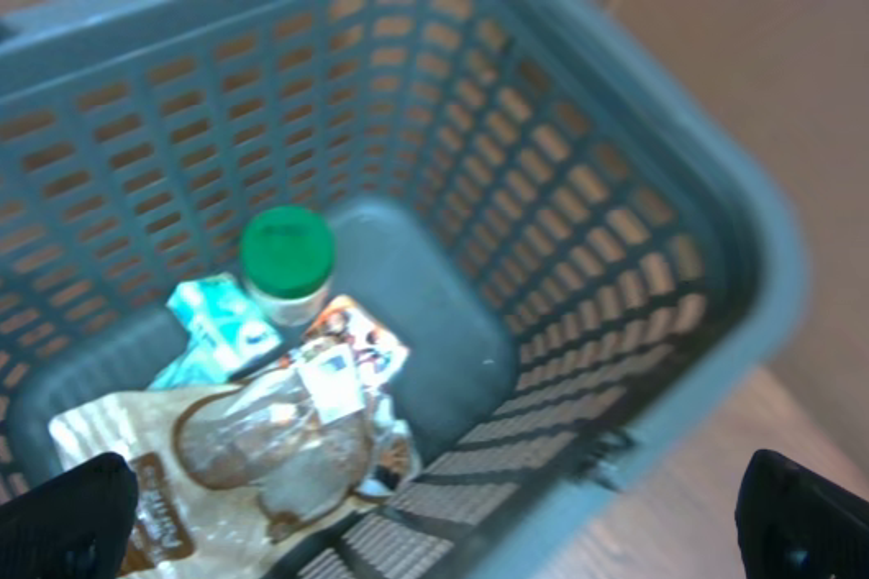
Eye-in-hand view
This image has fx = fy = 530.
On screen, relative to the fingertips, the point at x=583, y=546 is lower.
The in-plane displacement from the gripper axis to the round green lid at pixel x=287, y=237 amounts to 94 mm left and 58 mm down.
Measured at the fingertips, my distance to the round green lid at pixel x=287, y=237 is 314 mm.
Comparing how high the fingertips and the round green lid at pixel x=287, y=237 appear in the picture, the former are lower.
